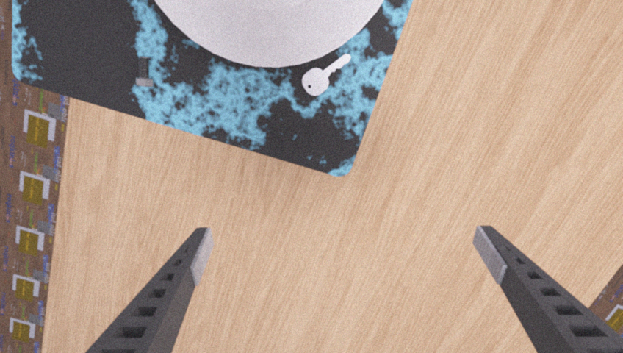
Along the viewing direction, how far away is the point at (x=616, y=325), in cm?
Its depth is about 149.3 centimetres.
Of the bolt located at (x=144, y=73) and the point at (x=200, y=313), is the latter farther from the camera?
Yes.
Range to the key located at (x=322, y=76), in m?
Somewhere near 0.372 metres.
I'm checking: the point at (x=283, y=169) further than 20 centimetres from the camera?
Yes.
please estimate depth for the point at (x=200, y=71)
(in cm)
About 37.6 centimetres from the camera.
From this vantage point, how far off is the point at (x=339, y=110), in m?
About 0.388 metres from the camera.
